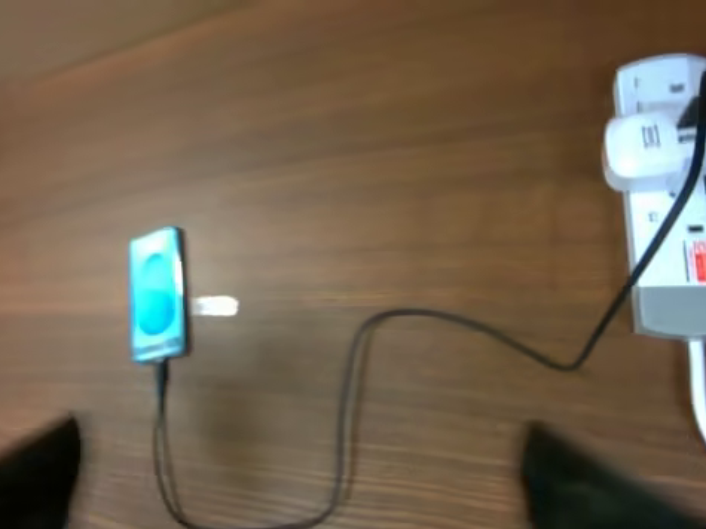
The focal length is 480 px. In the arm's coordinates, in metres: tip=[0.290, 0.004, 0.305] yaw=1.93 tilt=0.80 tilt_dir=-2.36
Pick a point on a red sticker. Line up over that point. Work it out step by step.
Red sticker: at (700, 266)
Going straight down, the gripper lands at: (462, 418)
Error right in the image ≈ 0.162 m
Error up in the image ≈ 0.097 m
Image right, in the arm's axes = (cos(yaw), sin(yaw)) = (cos(1.93), sin(1.93)) = (-0.352, 0.936)
Image up, in the arm's axes = (-sin(yaw), cos(yaw)) = (-0.936, -0.352)
Move = error right × image right + error up × image up = 0.162 × (-0.352, 0.936) + 0.097 × (-0.936, -0.352) = (-0.148, 0.117) m
New position = tip + move = (0.290, 0.004) + (-0.148, 0.117) = (0.142, 0.121) m
Length of the move = √((-0.148)² + 0.117²) = 0.189 m
Lined up before moving (within 0.02 m)? 0.189 ≥ 0.02, so no
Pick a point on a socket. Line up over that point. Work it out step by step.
Socket: at (662, 257)
Going straight down, the gripper lands at: (462, 418)
Error right in the image ≈ 0.143 m
Error up in the image ≈ 0.107 m
Image right, in the arm's axes = (cos(yaw), sin(yaw)) = (cos(1.93), sin(1.93)) = (-0.352, 0.936)
Image up, in the arm's axes = (-sin(yaw), cos(yaw)) = (-0.936, -0.352)
Move = error right × image right + error up × image up = 0.143 × (-0.352, 0.936) + 0.107 × (-0.936, -0.352) = (-0.150, 0.096) m
New position = tip + move = (0.290, 0.004) + (-0.150, 0.096) = (0.140, 0.100) m
Length of the move = √((-0.150)² + 0.096²) = 0.178 m
Lined up before moving (within 0.02 m)? 0.178 ≥ 0.02, so no
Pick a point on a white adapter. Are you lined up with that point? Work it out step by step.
White adapter: at (645, 146)
Going straight down, the gripper lands at: (462, 418)
Error right in the image ≈ 0.137 m
Error up in the image ≈ 0.174 m
Image right, in the arm's axes = (cos(yaw), sin(yaw)) = (cos(1.93), sin(1.93)) = (-0.352, 0.936)
Image up, in the arm's axes = (-sin(yaw), cos(yaw)) = (-0.936, -0.352)
Move = error right × image right + error up × image up = 0.137 × (-0.352, 0.936) + 0.174 × (-0.936, -0.352) = (-0.211, 0.067) m
New position = tip + move = (0.290, 0.004) + (-0.211, 0.067) = (0.079, 0.071) m
Length of the move = √((-0.211)² + 0.067²) = 0.221 m
Lined up (within 0.02 m)? 0.221 ≥ 0.02, so no
